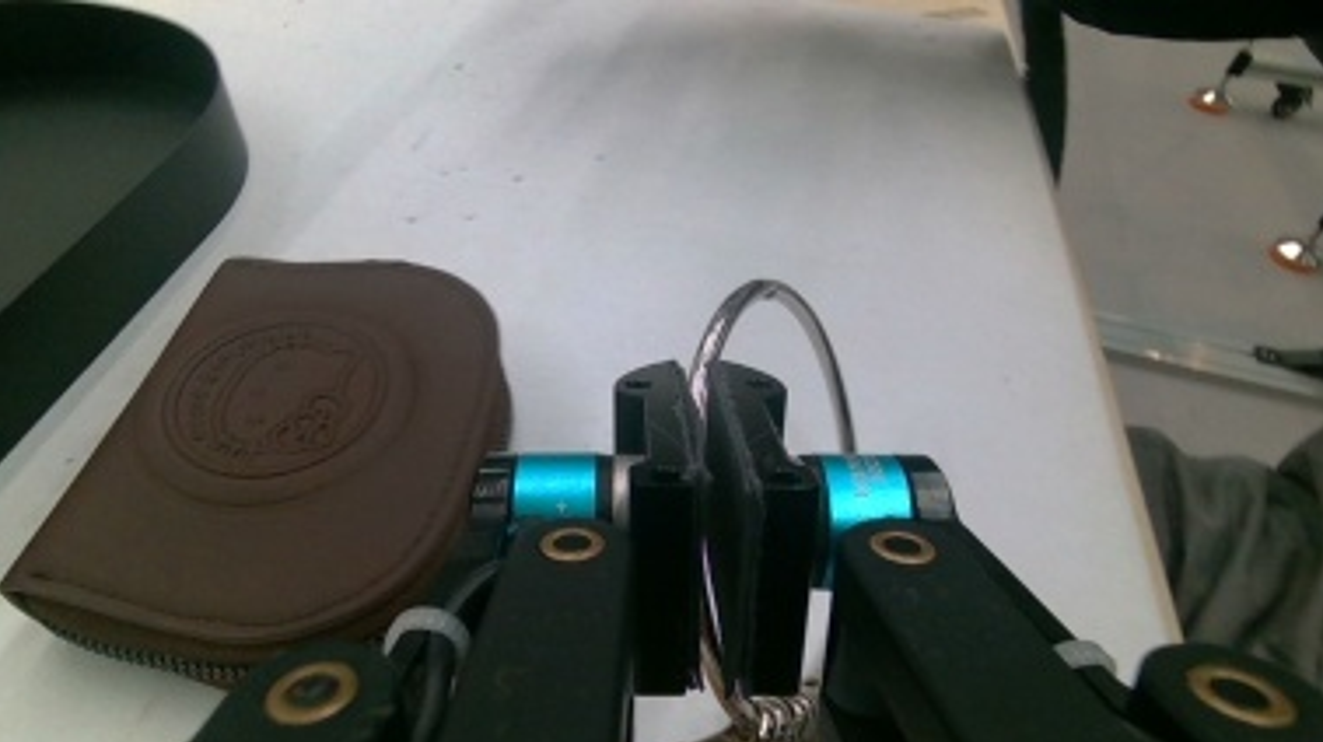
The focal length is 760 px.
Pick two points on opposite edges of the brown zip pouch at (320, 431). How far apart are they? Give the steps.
Real size ≈ 11.0 cm
Opposite edges: (158, 665), (431, 271)
Apparent size = sqrt((431 - 158)^2 + (665 - 271)^2) = 479 px
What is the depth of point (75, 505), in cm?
15.1
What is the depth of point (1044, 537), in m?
0.190
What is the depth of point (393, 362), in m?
0.180
